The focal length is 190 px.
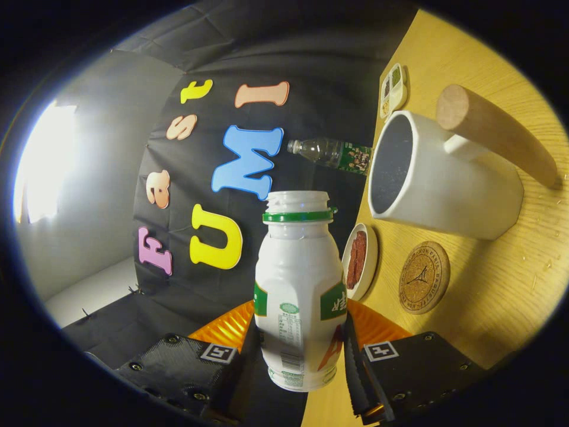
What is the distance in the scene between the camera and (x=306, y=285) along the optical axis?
0.09 meters

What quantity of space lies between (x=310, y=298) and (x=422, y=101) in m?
0.34

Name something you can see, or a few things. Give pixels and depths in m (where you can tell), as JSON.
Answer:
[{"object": "wooden handle", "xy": [497, 133]}, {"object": "round cork coaster", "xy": [424, 277], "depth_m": 0.136}, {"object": "small compartment tray", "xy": [393, 88], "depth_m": 0.306}, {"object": "white cup", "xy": [440, 184], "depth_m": 0.062}, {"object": "white juice bottle", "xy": [298, 279], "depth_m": 0.087}, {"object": "clear plastic bottle", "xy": [333, 153]}]

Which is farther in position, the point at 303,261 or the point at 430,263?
the point at 430,263

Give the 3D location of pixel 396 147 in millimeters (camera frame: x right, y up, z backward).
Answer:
(68, 48, -100)

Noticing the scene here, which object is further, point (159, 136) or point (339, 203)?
point (159, 136)

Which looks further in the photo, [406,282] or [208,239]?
[208,239]

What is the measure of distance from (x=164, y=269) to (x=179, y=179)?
612mm

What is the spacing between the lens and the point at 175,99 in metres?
0.88

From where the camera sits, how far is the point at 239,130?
0.80 metres

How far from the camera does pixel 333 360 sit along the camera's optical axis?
3.64 inches

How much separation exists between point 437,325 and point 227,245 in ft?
2.87

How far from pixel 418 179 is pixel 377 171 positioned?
59 millimetres

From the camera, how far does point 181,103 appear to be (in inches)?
34.06

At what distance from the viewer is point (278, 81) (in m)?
0.72

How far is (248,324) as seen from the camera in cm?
9.4

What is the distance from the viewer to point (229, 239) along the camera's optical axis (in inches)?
34.14

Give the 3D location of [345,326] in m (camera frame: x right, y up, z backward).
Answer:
(0.035, -0.077, -0.093)
